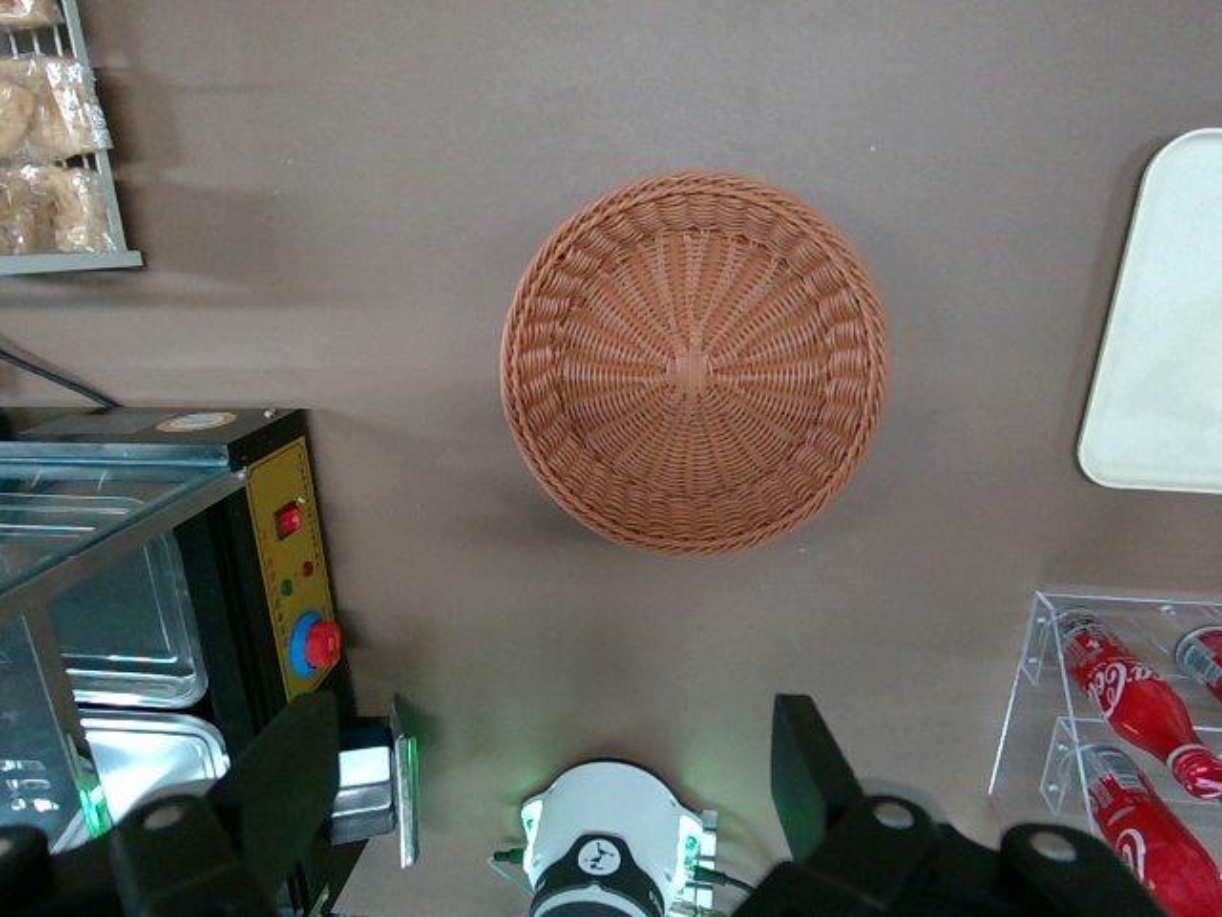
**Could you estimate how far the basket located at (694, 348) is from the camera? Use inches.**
About 23.3 inches from the camera.

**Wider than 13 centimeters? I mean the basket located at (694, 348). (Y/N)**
Y

